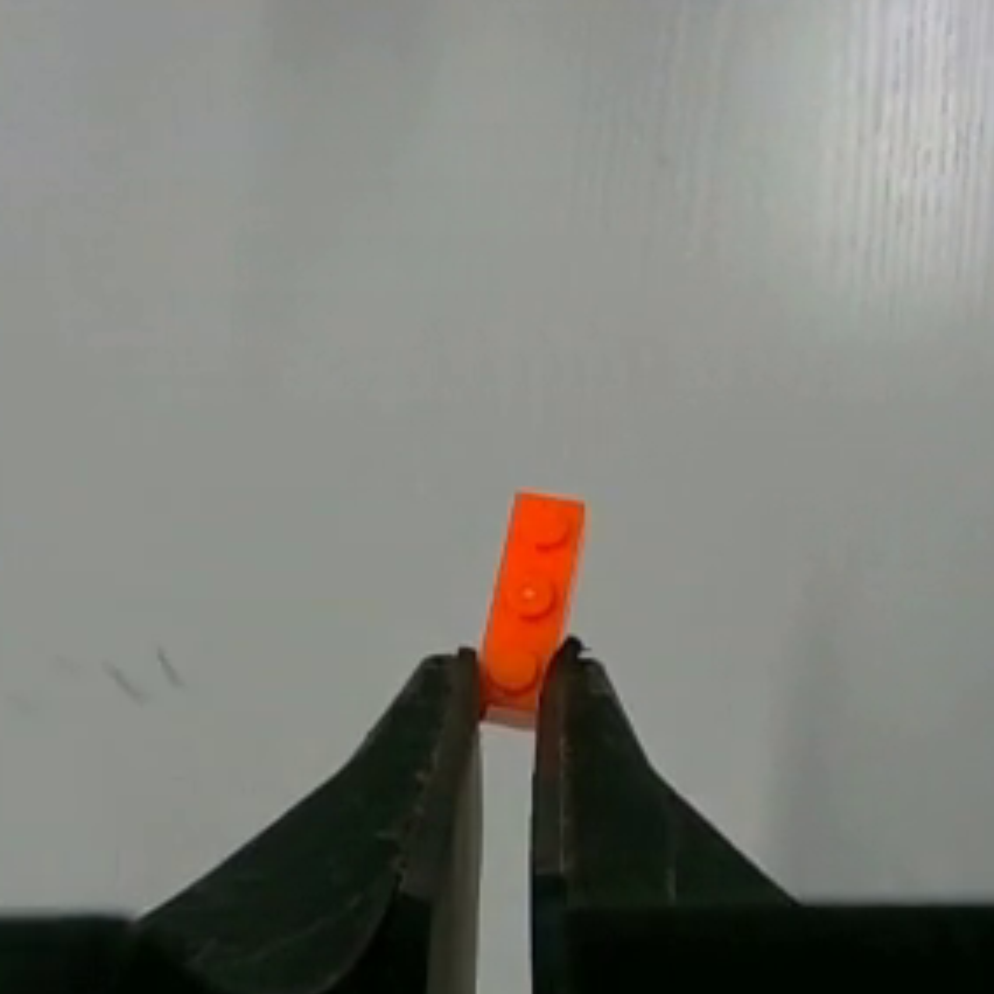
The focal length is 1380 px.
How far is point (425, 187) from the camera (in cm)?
39.7
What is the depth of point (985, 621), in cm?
36.2
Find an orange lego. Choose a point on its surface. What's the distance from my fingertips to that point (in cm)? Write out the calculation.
Where the fingertips would meet: pixel (514, 687), depth: about 14.9 cm
Orange lego: pixel (530, 617), depth: about 14.3 cm
Forward = object depth - fingertip depth = 14.3 - 14.9 = -0.6 cm
Right of the fingertips: about 0.2 cm
Down from the fingertips: about -0.8 cm
Total distance = sqrt(forward^2 + right^2 + down^2) = sqrt((-0.6)^2 + 0.2^2 + (-0.8)^2) = 1.0 cm
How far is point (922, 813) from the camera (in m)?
0.370
